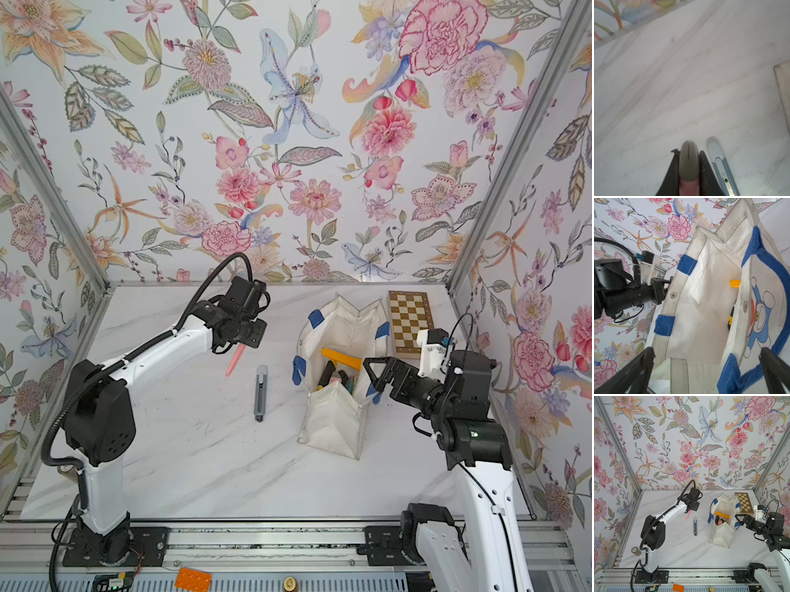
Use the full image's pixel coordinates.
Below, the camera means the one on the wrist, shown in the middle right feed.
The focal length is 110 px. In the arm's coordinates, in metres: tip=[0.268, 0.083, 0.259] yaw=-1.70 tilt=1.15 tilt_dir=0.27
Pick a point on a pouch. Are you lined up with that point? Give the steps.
Pouch: at (702, 292)
Going straight down, the gripper lands at: (732, 356)
Error right in the picture ≈ -0.102 m
Error up in the picture ≈ 0.142 m
Picture right, in the arm's axes = (cos(yaw), sin(yaw)) = (cos(-1.70), sin(-1.70)) = (-0.129, -0.992)
Picture up, in the arm's axes = (-sin(yaw), cos(yaw)) = (0.992, -0.129)
Move = error right × picture right + error up × picture up = -0.102 × (-0.129, -0.992) + 0.142 × (0.992, -0.129) = (0.154, 0.083) m
Target = tip + move = (0.268, 0.083) + (0.154, 0.083) = (0.422, 0.166) m
Length of the move = √(0.154² + 0.083²) = 0.175 m
Lined up (within 0.02 m)? 0.175 ≥ 0.02, so no
